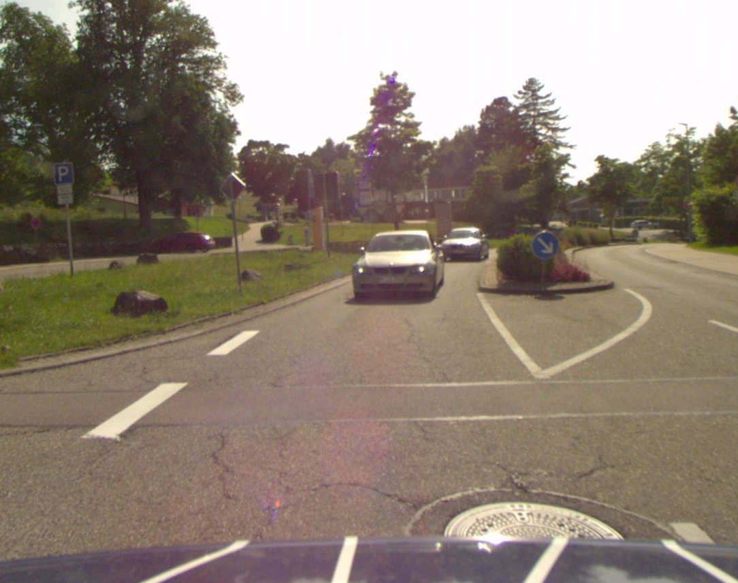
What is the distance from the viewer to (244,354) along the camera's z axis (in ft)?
27.1

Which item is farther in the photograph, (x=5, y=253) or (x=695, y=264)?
(x=5, y=253)

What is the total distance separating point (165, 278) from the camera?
15369mm

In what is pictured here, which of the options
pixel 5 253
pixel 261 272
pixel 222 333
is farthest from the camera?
pixel 5 253

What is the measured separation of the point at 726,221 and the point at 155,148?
34.0 m

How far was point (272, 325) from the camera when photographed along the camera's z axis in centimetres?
1061

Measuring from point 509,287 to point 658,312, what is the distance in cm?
377

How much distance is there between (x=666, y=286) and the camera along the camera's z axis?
14.8 metres

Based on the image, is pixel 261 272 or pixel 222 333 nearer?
pixel 222 333

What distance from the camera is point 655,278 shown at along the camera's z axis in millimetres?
16834

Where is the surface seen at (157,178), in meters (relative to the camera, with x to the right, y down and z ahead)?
(-15.74, -8.45, 44.84)

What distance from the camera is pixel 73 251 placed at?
35756mm

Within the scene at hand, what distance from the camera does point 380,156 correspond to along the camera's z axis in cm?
3591

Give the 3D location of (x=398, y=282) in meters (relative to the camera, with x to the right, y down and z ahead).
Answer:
(0.62, -0.22, 13.49)

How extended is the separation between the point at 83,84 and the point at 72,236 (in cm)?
998

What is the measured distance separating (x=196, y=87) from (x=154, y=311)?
35886 millimetres

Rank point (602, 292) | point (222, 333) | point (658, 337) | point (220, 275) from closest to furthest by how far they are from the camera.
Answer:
1. point (658, 337)
2. point (222, 333)
3. point (602, 292)
4. point (220, 275)

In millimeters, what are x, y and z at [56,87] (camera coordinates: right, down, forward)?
(-21401, -13905, 40466)

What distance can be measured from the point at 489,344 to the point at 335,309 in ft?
15.2

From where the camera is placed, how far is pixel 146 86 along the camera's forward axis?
41.9m

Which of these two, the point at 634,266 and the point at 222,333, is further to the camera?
the point at 634,266

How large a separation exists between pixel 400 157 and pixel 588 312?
83.2ft

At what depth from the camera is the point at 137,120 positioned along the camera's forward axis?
39.1m
